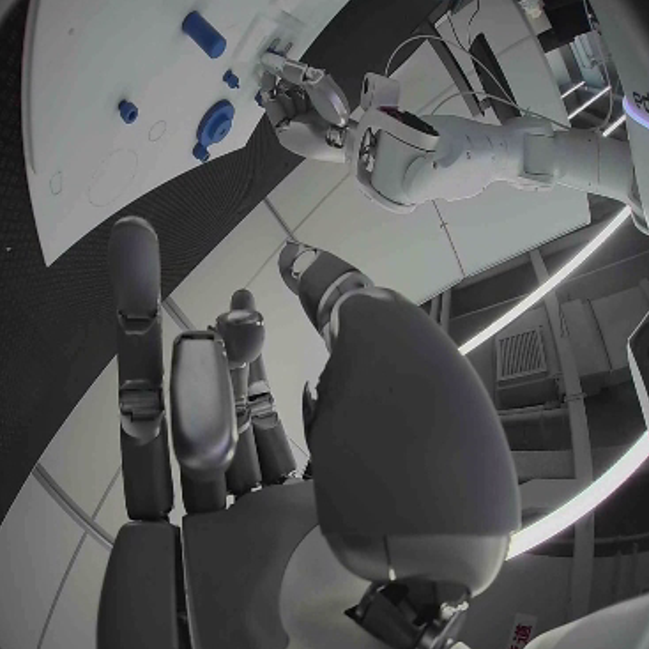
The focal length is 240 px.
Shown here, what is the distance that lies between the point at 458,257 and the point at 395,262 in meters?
0.47

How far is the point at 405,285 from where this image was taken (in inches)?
68.85

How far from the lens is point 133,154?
0.585ft

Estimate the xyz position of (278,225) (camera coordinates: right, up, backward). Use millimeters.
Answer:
(-362, 642, -1856)

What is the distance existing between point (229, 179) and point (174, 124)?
0.34 m

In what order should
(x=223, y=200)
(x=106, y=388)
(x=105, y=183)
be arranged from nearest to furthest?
1. (x=105, y=183)
2. (x=223, y=200)
3. (x=106, y=388)

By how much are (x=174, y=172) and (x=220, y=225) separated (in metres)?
0.56

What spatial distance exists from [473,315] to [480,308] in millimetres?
134

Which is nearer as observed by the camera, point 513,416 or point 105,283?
point 105,283

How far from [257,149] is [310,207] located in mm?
1321

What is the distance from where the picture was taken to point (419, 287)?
173.0 centimetres

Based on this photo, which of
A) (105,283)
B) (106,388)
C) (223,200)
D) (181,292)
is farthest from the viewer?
(181,292)

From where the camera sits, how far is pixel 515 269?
2.70 m

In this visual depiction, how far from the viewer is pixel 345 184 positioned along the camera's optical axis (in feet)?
5.46

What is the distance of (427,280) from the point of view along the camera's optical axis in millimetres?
1693

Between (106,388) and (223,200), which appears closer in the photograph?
(223,200)

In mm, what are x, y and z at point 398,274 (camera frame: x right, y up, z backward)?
(554, 298, -1743)

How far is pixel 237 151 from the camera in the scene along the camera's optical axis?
17.39 inches

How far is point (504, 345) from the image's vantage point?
7.240 ft

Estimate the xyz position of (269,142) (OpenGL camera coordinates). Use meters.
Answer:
(-0.138, 0.392, -0.564)

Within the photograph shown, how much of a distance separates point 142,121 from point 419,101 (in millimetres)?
1488

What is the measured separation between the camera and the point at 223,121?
27.0cm

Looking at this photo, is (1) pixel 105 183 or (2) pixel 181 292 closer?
(1) pixel 105 183
